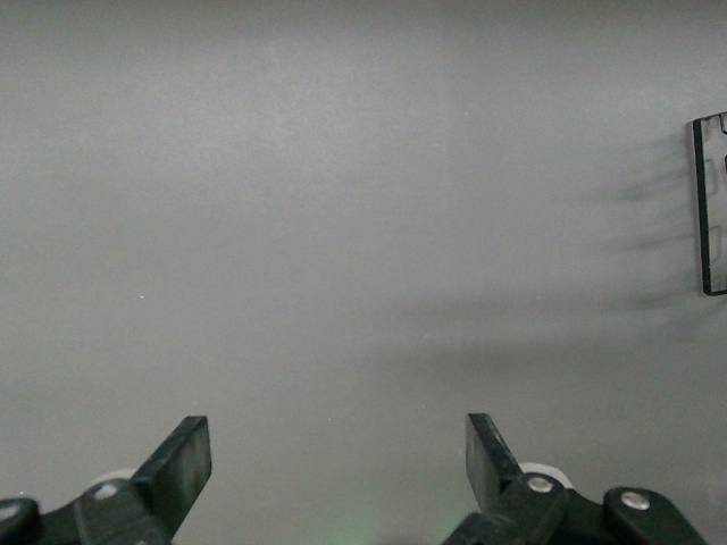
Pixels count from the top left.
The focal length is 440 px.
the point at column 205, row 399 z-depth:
0.62 meters.
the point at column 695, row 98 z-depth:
0.53 meters.
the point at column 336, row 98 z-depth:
0.54 meters.
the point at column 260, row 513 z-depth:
0.65 meters.
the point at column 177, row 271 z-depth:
0.59 meters.
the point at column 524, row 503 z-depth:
0.10 meters.
